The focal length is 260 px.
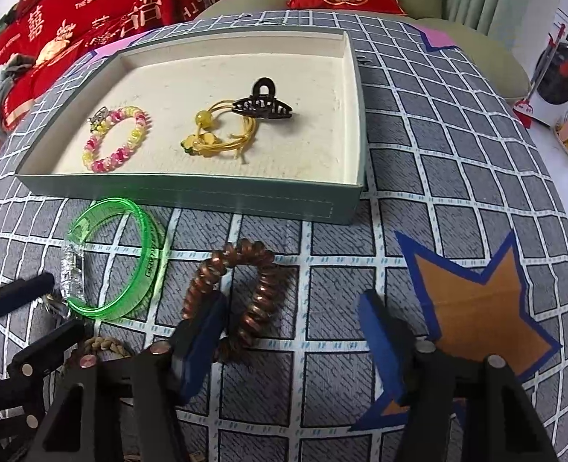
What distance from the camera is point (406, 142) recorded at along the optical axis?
0.561 ft

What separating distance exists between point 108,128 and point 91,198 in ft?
0.272

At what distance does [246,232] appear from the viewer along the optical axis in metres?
0.141

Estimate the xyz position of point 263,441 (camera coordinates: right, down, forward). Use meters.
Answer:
(-0.010, 0.097, 0.092)

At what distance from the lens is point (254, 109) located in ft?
0.544

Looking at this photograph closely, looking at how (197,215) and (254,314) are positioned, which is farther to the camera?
(197,215)

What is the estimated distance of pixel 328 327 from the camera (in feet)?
0.385

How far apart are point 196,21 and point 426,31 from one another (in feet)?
1.346

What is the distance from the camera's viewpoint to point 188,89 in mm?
209

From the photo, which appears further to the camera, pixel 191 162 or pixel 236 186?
pixel 191 162

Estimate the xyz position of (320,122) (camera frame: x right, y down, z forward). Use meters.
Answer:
(0.026, -0.079, 0.179)

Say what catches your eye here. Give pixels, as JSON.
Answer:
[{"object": "brown coil tie", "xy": [264, 293]}]

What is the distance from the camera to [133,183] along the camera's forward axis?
128mm

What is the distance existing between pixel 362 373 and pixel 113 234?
0.539 ft

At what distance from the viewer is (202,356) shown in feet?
0.260

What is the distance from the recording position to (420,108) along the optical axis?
0.635 ft

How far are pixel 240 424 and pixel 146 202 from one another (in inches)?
5.32

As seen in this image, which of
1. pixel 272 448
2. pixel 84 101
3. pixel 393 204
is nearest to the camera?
pixel 272 448
